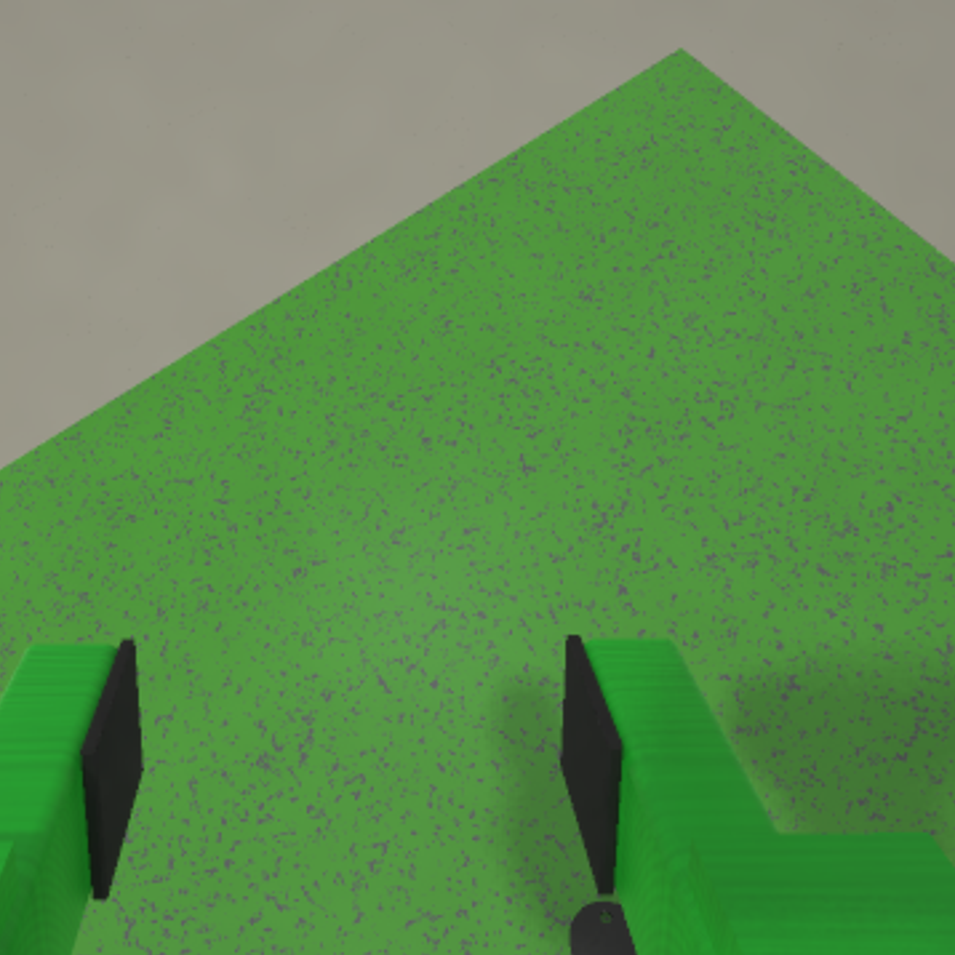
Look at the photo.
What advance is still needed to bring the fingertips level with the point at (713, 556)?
Looks like 11.1 inches.
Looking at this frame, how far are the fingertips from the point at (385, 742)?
approx 11.7 inches
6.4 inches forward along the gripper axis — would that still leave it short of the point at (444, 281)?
yes
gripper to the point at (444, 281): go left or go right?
Easy: right.
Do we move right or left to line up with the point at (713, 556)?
From what I can see, right.
